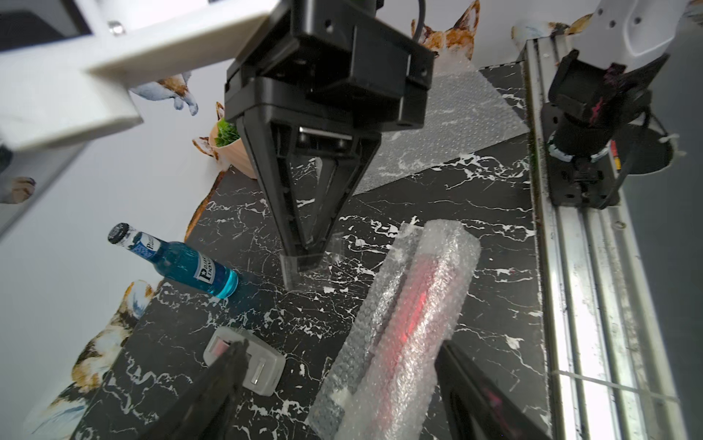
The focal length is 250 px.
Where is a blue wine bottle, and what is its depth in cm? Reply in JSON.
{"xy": [179, 262], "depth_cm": 37.6}
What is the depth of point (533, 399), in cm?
26.6
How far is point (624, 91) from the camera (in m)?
0.262
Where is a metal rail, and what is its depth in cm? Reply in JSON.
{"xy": [570, 266], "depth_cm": 31.4}
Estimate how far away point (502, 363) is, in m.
0.290
